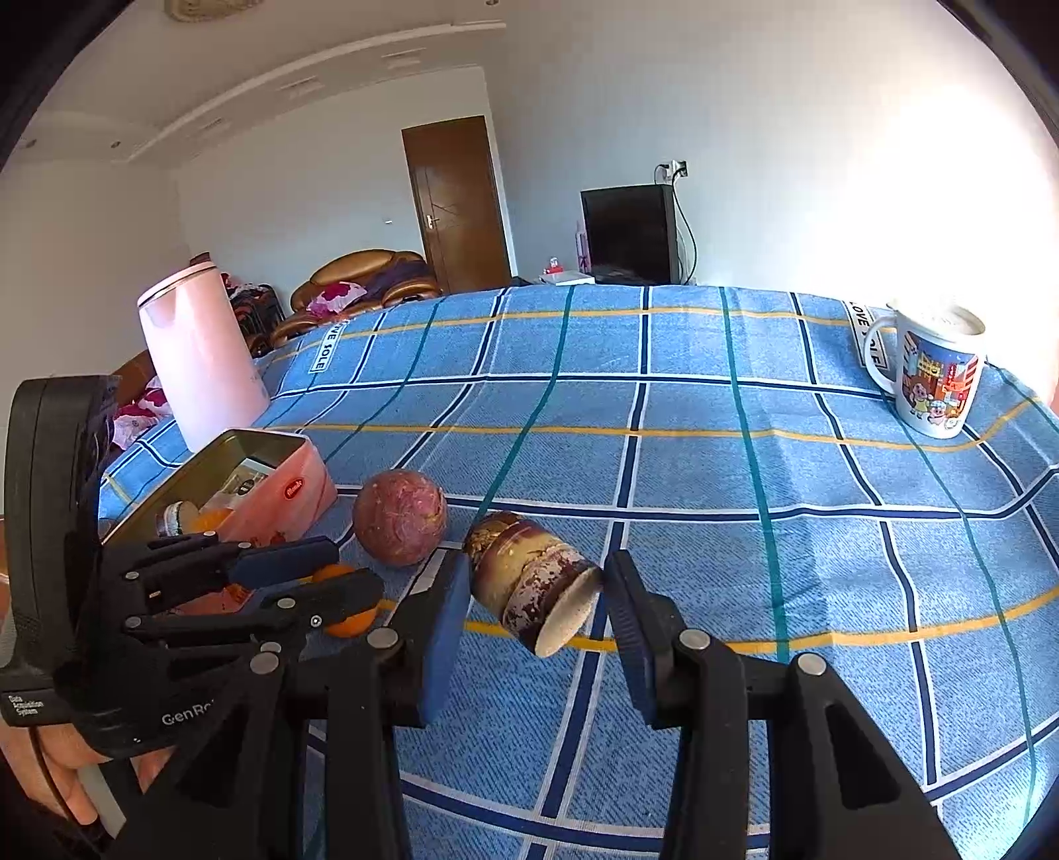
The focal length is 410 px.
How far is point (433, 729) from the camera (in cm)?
12.8
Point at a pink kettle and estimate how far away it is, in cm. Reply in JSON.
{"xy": [199, 358], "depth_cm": 34.1}
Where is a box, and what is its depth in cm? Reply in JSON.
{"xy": [278, 493], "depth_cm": 21.6}
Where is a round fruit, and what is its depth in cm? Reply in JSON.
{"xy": [399, 518], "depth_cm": 18.3}
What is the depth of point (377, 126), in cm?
287.3
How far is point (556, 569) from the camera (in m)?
0.11
